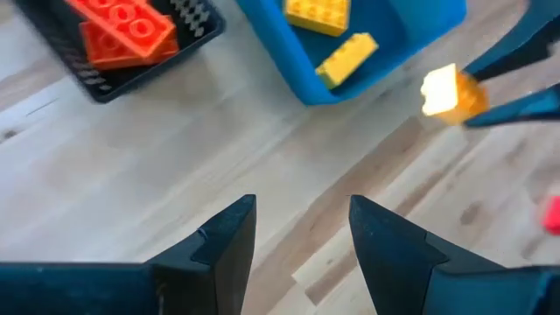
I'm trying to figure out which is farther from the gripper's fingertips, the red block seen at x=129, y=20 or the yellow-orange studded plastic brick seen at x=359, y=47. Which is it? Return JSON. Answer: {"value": "yellow-orange studded plastic brick"}
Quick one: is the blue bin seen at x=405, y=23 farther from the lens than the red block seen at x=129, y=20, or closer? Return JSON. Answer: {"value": "farther"}
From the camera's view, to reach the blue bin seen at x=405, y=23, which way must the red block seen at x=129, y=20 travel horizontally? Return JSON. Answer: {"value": "right"}
